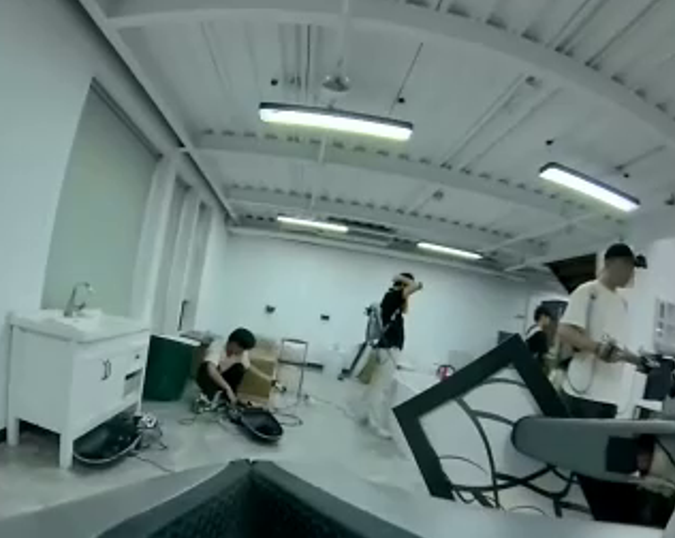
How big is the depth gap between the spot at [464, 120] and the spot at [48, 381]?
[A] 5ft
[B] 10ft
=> A
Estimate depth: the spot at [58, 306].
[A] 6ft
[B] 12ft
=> A
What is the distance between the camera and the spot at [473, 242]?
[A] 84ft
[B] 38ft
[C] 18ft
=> C
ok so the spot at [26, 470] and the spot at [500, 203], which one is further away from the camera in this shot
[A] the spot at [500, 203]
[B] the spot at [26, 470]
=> A
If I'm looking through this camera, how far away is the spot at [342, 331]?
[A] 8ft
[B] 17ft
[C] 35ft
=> B
